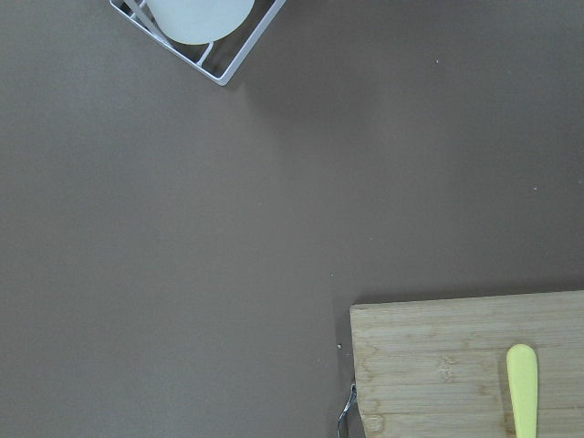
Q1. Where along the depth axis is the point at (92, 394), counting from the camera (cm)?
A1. 37 cm

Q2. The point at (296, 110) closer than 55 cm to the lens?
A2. yes

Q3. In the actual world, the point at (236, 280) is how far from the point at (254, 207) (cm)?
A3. 6 cm

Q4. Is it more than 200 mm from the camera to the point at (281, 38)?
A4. yes

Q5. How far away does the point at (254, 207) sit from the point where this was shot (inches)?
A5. 14 in

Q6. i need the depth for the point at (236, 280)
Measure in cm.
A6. 37 cm

